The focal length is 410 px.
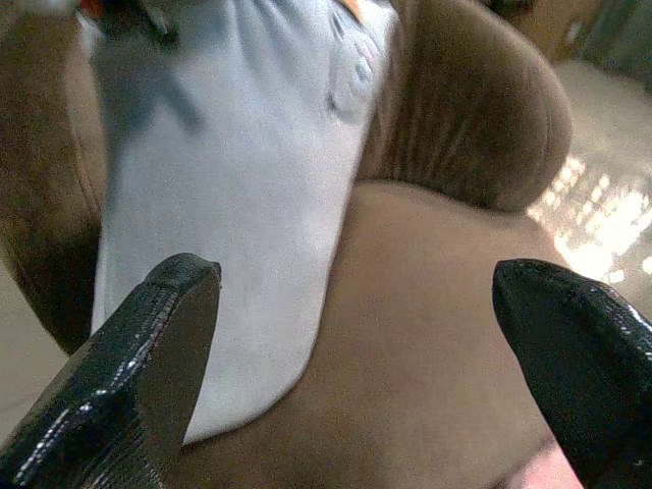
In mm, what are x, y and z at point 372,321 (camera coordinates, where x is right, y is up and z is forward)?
(55, -98, 509)

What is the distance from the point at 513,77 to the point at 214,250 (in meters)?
0.559

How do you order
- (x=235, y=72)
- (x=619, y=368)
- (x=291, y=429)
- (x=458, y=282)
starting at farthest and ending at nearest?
(x=458, y=282)
(x=291, y=429)
(x=235, y=72)
(x=619, y=368)

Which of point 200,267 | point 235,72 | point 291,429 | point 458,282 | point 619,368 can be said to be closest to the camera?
point 619,368

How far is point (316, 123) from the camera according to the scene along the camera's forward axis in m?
0.316

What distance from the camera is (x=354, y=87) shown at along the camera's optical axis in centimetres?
32.2

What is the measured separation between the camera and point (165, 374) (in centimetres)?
6.9

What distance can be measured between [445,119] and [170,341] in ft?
2.257

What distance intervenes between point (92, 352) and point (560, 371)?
82mm

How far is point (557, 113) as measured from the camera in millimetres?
638

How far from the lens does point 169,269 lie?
84 millimetres

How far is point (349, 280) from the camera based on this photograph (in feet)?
1.824

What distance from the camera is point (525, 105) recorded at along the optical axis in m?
0.637

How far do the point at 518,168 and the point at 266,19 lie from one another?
53.8 cm

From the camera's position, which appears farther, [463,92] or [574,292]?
[463,92]

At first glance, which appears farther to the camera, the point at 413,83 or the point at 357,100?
the point at 413,83

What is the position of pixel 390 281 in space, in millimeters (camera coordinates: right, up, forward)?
(86, -54, 561)

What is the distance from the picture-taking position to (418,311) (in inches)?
20.79

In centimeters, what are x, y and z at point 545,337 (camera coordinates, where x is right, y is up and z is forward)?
(4.4, -1.9, 8.3)

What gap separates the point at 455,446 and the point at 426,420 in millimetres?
38

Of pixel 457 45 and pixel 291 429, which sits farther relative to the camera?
pixel 457 45

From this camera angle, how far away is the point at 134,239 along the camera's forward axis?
0.284 metres
